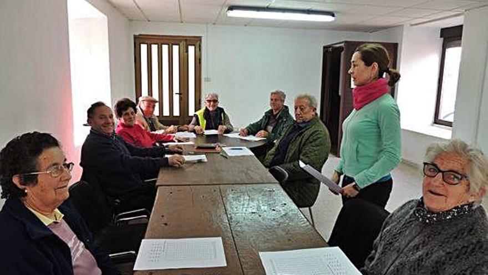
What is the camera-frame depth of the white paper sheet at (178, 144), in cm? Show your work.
Opposite edges: (162, 144), (194, 143)
Actual size across the view ≈ 32.9 cm
Apparent size = √((194 − 162)² + (144 − 143)²) = 32 px
Focal length ≈ 370 px
Distance = focal length × actual size / apparent size = 370 × 32.9 / 32 = 380.4 cm
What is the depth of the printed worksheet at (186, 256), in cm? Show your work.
Opposite edges: (137, 254), (224, 251)
Actual size across the view ≈ 32.0 cm
Apparent size = √((224 − 137)² + (254 − 251)²) = 87 px
Distance = focal length × actual size / apparent size = 370 × 32.0 / 87 = 136.1 cm
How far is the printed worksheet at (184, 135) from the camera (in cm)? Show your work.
Opposite edges: (174, 134), (196, 135)
Actual size across the view ≈ 25.6 cm
Apparent size = √((196 − 174)² + (135 − 134)²) = 22 px
Distance = focal length × actual size / apparent size = 370 × 25.6 / 22 = 430.5 cm
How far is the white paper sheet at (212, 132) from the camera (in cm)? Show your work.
Opposite edges: (203, 132), (218, 131)
Actual size across the view ≈ 19.0 cm
Apparent size = √((218 − 203)² + (132 − 131)²) = 15 px
Distance = focal length × actual size / apparent size = 370 × 19.0 / 15 = 468.7 cm
